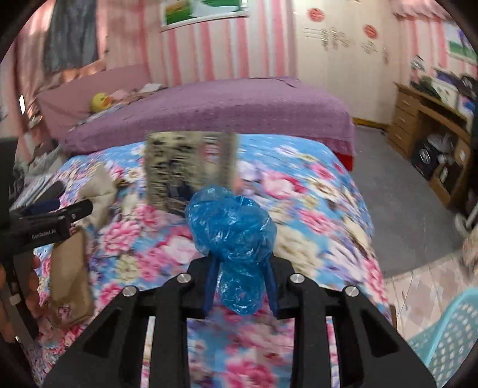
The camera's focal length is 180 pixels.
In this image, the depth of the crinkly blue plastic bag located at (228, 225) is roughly 4 inches.
